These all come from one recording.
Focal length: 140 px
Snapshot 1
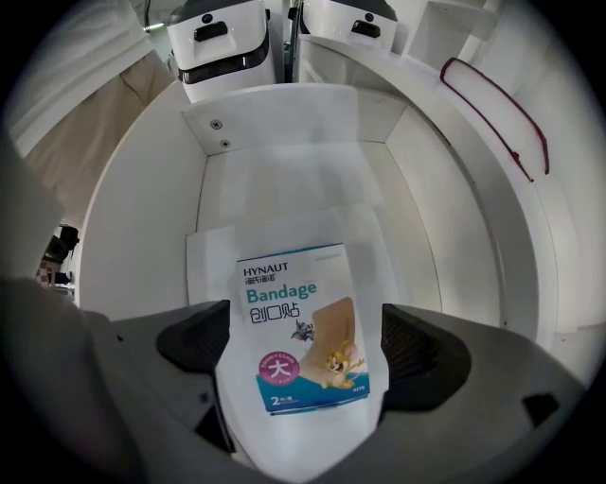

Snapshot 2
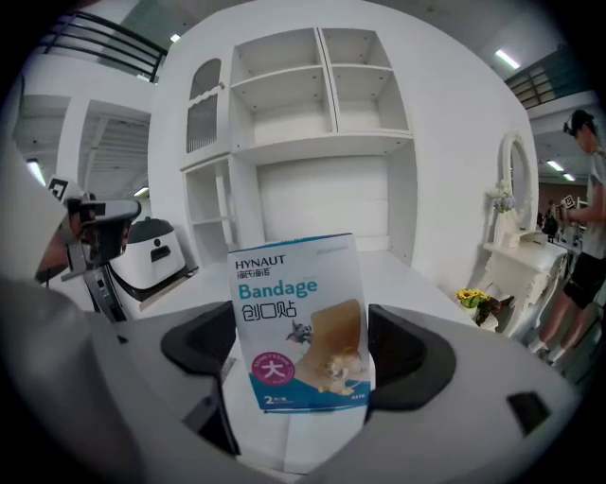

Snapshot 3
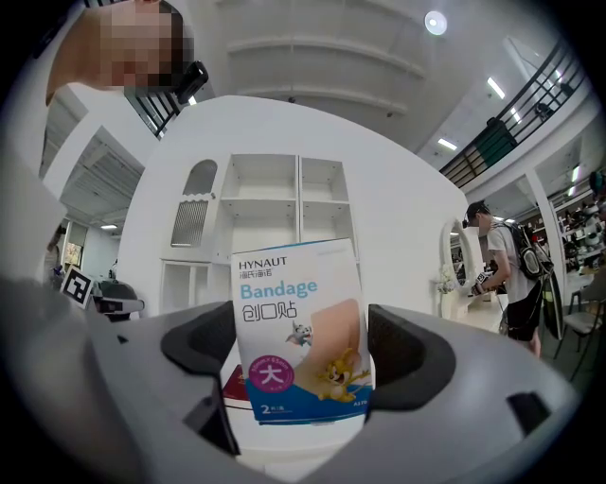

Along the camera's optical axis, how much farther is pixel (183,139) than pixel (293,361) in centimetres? Around 102.1 centimetres deeper.
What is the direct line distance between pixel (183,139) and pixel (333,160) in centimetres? ~159.5 centimetres
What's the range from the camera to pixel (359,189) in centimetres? 103.1 centimetres.
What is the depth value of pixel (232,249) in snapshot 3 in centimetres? 83.4 centimetres, roughly.
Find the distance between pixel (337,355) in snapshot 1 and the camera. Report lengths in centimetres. The camera is 8.8 centimetres from pixel (337,355) in snapshot 1.
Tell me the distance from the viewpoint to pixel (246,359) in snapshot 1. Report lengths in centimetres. Approximately 10.0 centimetres.
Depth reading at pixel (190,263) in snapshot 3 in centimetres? Maybe 55.2 centimetres.
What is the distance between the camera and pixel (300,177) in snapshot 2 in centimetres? About 71.6 centimetres from the camera.
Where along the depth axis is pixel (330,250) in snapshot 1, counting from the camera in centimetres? It's 11.2 centimetres away.
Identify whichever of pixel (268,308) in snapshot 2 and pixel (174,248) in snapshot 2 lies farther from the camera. Pixel (174,248) in snapshot 2, by depth.
